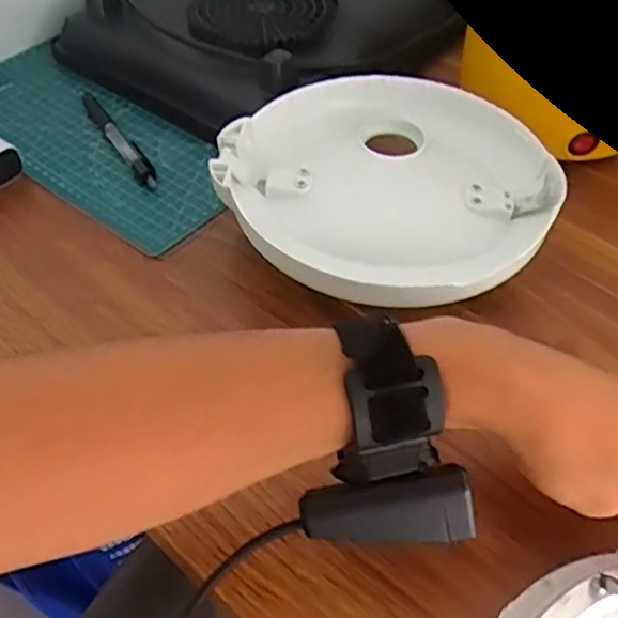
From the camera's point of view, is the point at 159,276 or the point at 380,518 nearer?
the point at 380,518

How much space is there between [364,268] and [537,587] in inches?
7.61

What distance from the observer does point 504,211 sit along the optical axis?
0.422 metres

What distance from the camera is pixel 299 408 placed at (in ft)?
0.749

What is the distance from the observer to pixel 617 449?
0.256 m

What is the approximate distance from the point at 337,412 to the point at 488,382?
57 mm

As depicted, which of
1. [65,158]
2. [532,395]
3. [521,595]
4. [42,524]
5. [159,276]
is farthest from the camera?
[65,158]

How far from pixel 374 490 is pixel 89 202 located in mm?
314

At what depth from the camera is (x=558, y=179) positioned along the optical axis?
41.0cm

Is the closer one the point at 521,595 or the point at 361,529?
the point at 361,529

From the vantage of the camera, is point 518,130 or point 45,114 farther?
point 45,114

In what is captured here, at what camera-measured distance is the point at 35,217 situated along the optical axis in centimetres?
46.4

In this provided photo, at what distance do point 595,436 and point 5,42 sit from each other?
0.605m

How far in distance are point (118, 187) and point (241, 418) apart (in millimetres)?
307

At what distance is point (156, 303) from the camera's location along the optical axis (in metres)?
0.431

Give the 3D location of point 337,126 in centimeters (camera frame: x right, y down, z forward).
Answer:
(2.0, -13.1, 46.5)

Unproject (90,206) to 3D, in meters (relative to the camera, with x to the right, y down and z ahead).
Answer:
(-0.156, -0.073, 0.464)

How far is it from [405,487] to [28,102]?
1.533ft

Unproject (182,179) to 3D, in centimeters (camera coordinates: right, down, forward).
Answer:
(-9.6, -9.9, 49.2)

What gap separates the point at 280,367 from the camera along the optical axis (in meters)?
0.232

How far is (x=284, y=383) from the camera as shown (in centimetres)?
22.9

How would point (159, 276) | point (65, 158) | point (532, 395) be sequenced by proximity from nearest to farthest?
1. point (532, 395)
2. point (159, 276)
3. point (65, 158)

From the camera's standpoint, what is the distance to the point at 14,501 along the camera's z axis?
21.4 centimetres
